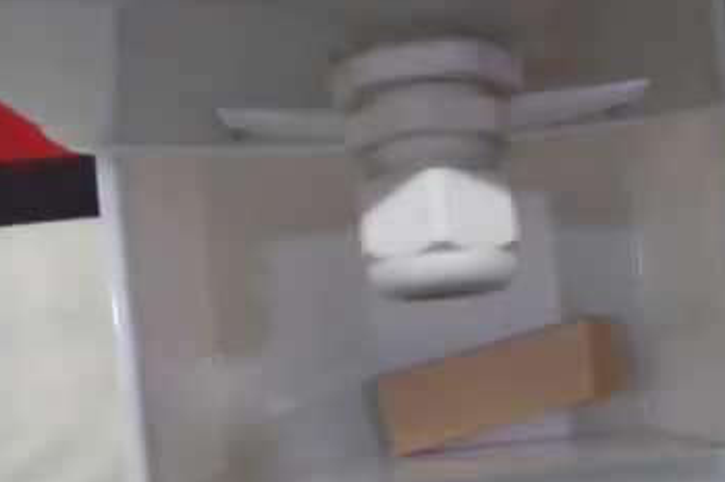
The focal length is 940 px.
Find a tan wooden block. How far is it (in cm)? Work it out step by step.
Position in the image: (499, 383)
Edge pixels: (488, 346), (512, 427)
Span in the image = sqrt((512 - 488)^2 + (427 - 346)^2) = 84 px
Real span ≈ 2.7 cm
Depth = focal length * real span / span in the image = 940 * 2.7 / 84 = 30.2 cm
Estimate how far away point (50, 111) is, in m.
0.19
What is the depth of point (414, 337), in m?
0.31
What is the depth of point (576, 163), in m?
0.32
